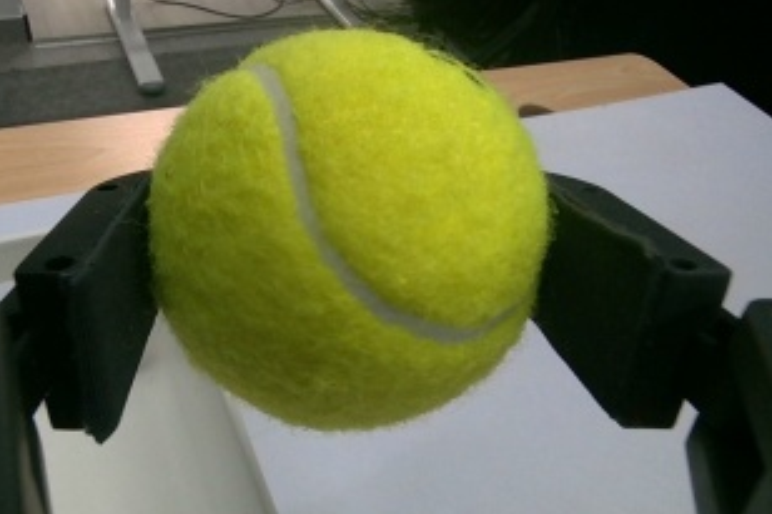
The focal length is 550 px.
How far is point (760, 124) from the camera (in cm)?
56.6
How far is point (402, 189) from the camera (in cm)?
7.3
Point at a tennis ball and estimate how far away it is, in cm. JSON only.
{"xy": [347, 204], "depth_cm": 7.3}
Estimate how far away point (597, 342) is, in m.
0.089
